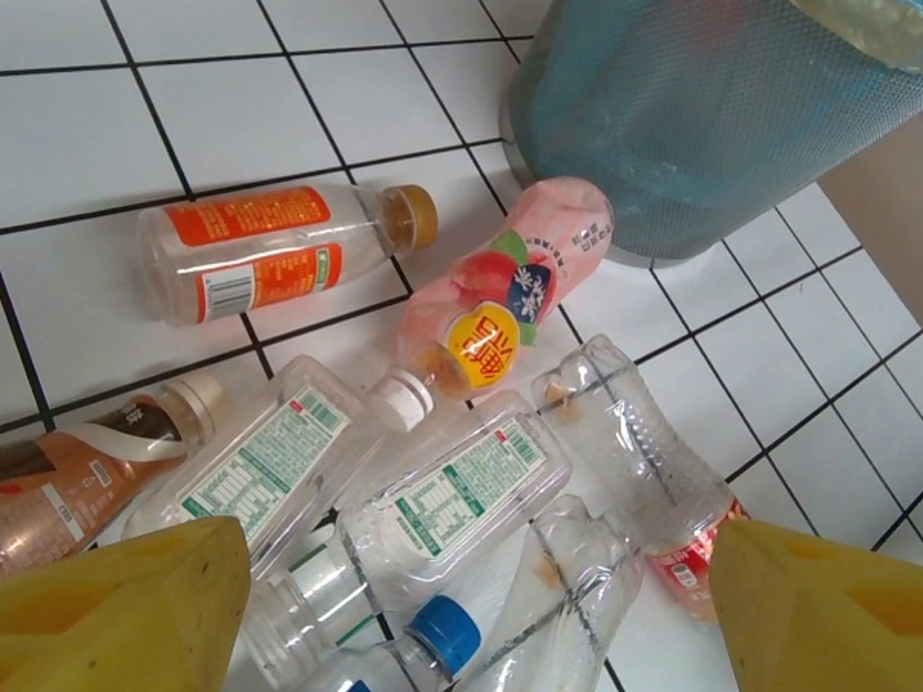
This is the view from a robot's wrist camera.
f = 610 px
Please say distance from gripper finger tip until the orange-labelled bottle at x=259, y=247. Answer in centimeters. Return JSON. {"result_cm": 23.2}
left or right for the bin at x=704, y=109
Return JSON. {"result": "right"}
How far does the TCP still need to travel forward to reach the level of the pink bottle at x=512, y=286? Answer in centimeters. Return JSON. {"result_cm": 23.7}
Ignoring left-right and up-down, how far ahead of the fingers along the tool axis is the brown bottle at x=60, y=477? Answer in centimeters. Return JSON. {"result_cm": 10.7}
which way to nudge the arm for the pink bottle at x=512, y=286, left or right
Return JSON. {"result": "right"}
